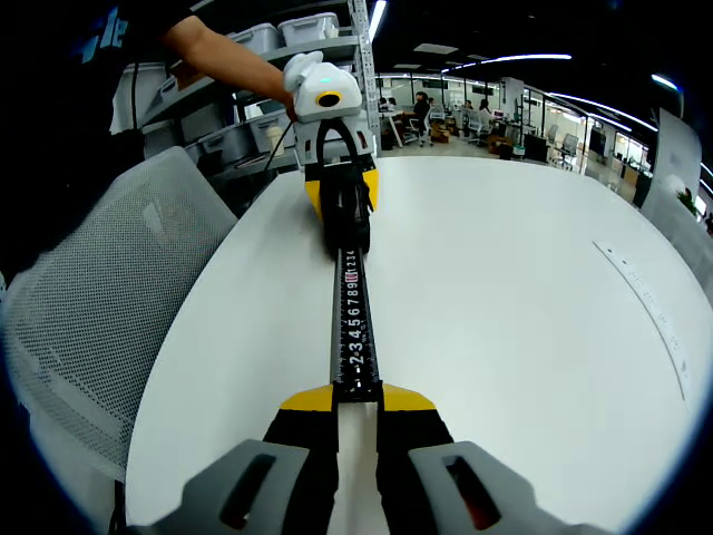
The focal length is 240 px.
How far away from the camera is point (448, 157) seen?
1.843ft

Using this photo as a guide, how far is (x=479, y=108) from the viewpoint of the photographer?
4068 mm

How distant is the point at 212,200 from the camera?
335mm

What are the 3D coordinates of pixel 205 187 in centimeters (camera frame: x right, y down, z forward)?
(-26.9, -15.0, 32.4)

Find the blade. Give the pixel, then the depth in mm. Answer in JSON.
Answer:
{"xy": [352, 313], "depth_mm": 166}

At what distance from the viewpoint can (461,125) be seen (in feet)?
14.222

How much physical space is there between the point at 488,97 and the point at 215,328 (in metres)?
6.709

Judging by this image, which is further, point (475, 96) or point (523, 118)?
point (475, 96)

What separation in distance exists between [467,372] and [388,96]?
6011mm

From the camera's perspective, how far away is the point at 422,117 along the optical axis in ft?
12.728

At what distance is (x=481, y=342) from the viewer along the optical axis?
15.5 cm

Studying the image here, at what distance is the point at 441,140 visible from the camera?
4128 millimetres

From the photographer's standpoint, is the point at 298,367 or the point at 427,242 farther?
the point at 427,242

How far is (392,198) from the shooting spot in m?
0.357

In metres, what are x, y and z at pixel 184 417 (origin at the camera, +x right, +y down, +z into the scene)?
(-0.138, 0.112, 0.119)

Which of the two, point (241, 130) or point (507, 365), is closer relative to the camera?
point (507, 365)

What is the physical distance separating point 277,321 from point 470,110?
5760 millimetres

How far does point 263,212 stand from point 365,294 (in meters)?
0.293
